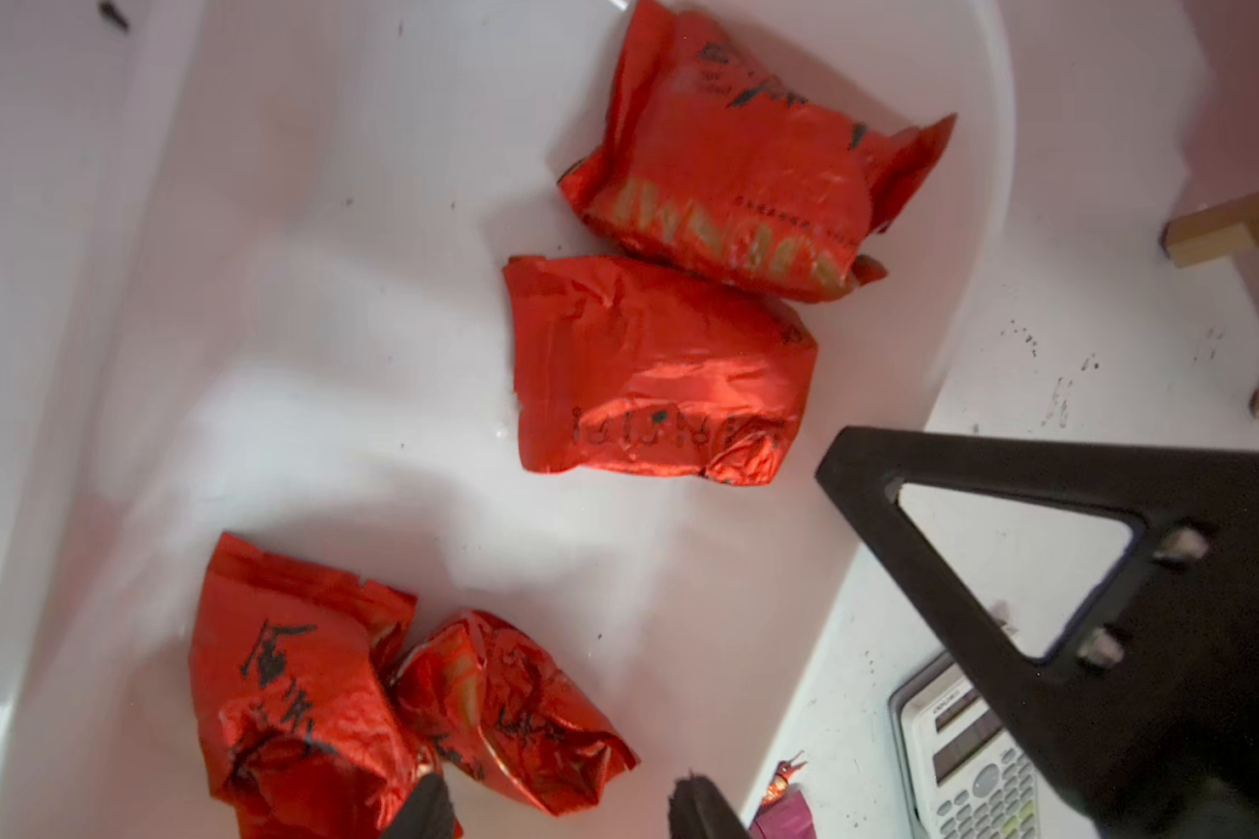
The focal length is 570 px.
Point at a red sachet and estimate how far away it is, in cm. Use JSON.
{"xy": [662, 365], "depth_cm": 14.4}
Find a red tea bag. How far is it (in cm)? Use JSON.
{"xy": [481, 691], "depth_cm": 14.7}
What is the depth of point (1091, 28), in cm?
21.7
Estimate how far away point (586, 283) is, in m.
0.144
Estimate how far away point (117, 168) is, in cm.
12.3
